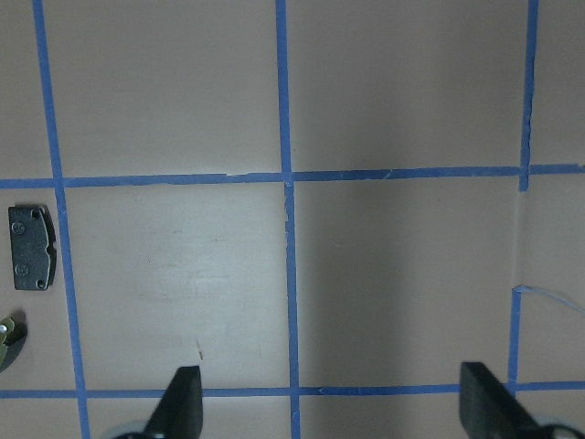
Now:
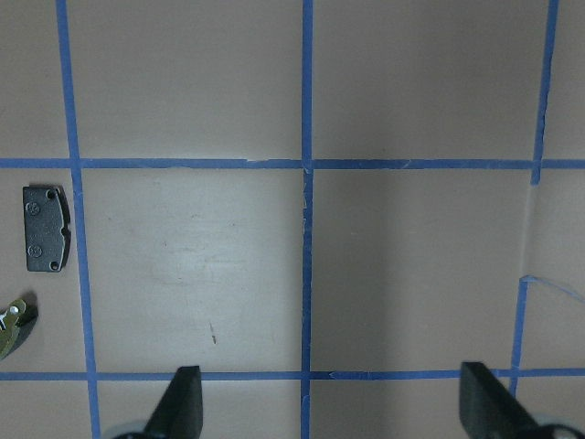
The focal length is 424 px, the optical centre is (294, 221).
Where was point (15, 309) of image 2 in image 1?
[4, 328]
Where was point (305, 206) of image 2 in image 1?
[287, 219]
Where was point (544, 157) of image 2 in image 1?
[531, 163]
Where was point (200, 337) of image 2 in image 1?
[187, 354]
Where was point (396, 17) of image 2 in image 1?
[371, 26]
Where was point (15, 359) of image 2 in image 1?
[6, 377]
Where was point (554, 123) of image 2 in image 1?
[541, 127]
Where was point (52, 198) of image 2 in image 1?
[37, 218]
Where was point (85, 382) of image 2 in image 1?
[75, 400]
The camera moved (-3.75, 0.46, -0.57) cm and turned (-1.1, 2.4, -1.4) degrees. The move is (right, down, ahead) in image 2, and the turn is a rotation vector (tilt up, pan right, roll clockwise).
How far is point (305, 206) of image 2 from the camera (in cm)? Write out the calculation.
In image 1: (287, 219)
Lens distortion: small
Without the rotation = (287, 219) rotated by (1.1, -2.4, 1.4) degrees = (269, 210)
Shift in x = 269 - 305 = -36 px
Pixels from centre = 269 - 294 = -25 px
Depth = (focal length * move right - pixels from centre * move ahead) / shift = (424 * (-3.75) - (-25) * (-0.57)) / (-36) = (-1590 - 14.25) / (-36) = -1604.25 / (-36) = 44.6 cm
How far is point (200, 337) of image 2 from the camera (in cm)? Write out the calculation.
In image 1: (187, 354)
Lens distortion: small
Without the rotation = (187, 354) rotated by (1.1, -2.4, 1.4) degrees = (165, 344)
Shift in x = 165 - 200 = -35 px
Pixels from centre = 165 - 294 = -129 px
Depth = (focal length * move right - pixels from centre * move ahead) / shift = (424 * (-3.75) - (-129) * (-0.57)) / (-35) = (-1590 - 73.53) / (-35) = -1663.53 / (-35) = 47.5 cm
